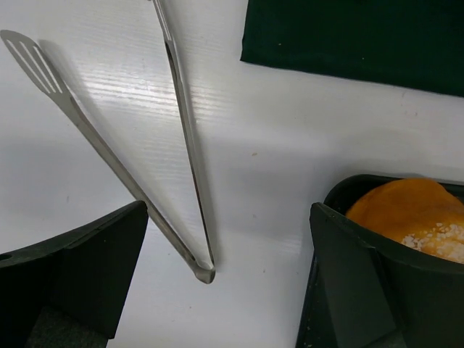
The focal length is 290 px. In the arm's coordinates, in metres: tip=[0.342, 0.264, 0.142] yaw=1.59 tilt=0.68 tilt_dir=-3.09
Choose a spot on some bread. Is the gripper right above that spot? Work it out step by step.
Bread: at (413, 212)
Where the gripper would land: (237, 167)
Gap right in the image ≈ 0.130 m
Gap up in the image ≈ -0.019 m
Image right, in the arm's axes = (cos(yaw), sin(yaw)) = (cos(1.59), sin(1.59)) = (-0.019, 1.000)
Image up, in the arm's axes = (-sin(yaw), cos(yaw)) = (-1.000, -0.019)
Move = gap right × image right + gap up × image up = 0.130 × (-0.019, 1.000) + (-0.019) × (-1.000, -0.019) = (0.017, 0.130) m
Goal = tip + move = (0.342, 0.264) + (0.017, 0.130) = (0.359, 0.394) m
Length of the move = √(0.017² + 0.130²) = 0.131 m
Lined up (within 0.02 m)? 0.131 ≥ 0.02, so no
